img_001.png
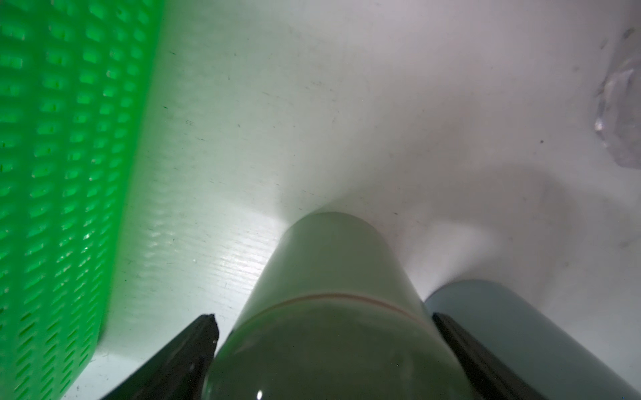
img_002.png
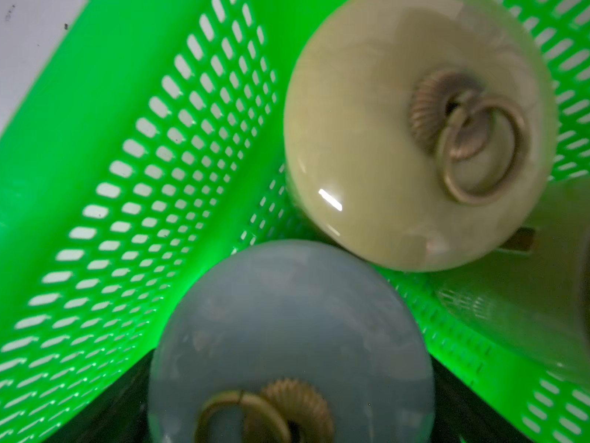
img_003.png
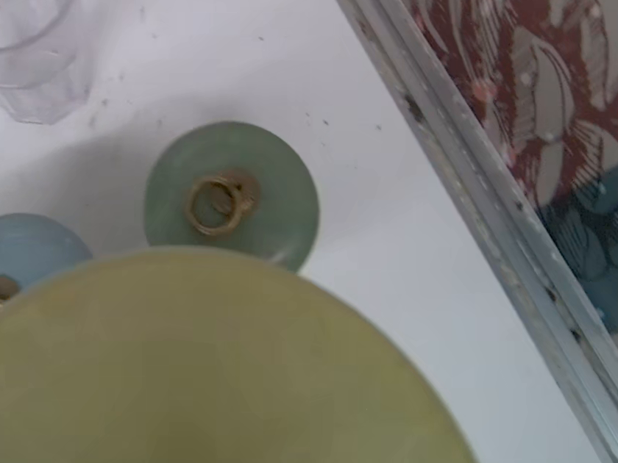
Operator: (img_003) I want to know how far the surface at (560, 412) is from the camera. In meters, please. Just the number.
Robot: 0.323
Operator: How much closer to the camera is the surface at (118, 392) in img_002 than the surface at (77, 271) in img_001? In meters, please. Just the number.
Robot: 0.047
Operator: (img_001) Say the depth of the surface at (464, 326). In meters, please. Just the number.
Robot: 0.114
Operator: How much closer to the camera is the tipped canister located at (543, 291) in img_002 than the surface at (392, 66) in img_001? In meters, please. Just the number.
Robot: 0.033
